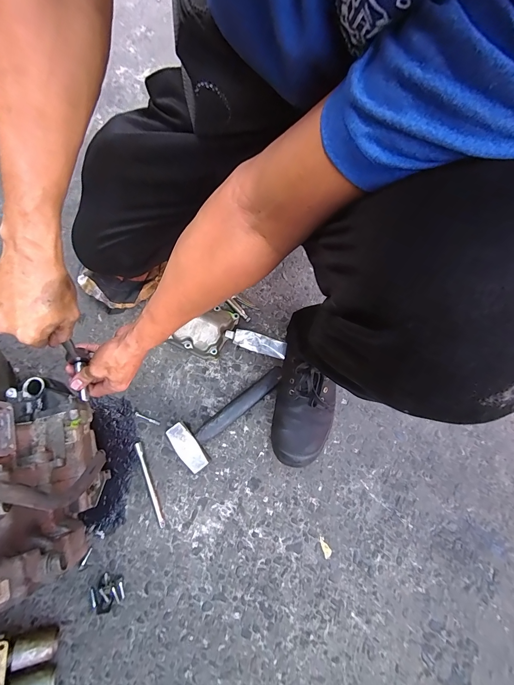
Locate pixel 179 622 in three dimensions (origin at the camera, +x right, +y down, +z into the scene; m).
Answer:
(-0.125, 0.452, 0.494)

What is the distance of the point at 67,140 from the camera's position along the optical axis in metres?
0.289

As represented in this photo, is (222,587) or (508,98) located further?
(222,587)

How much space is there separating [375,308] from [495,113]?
91mm

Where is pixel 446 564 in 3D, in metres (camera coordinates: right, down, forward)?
(0.330, 0.387, 0.533)

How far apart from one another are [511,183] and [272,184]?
0.469ft

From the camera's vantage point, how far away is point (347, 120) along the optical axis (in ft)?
0.529

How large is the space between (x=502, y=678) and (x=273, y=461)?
493 mm

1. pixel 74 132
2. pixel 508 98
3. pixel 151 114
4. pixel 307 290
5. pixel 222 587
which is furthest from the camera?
pixel 307 290

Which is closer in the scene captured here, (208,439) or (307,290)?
(208,439)

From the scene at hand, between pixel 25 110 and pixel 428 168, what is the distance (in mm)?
329

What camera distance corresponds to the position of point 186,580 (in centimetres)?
51.2

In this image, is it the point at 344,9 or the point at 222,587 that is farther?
the point at 222,587

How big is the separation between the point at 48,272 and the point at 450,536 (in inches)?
28.91

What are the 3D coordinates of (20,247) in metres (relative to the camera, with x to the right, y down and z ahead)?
(-0.234, -0.093, 0.302)

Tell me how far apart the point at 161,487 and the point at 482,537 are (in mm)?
584

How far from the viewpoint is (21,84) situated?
10.20 inches

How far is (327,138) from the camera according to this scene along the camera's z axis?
17.4 centimetres

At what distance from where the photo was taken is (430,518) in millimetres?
550

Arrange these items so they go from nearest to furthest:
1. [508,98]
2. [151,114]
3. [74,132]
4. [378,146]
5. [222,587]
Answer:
[508,98] < [378,146] < [74,132] < [151,114] < [222,587]

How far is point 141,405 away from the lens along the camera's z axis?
59.3 cm

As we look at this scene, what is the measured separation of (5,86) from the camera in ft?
0.857

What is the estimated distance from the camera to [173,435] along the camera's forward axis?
542mm
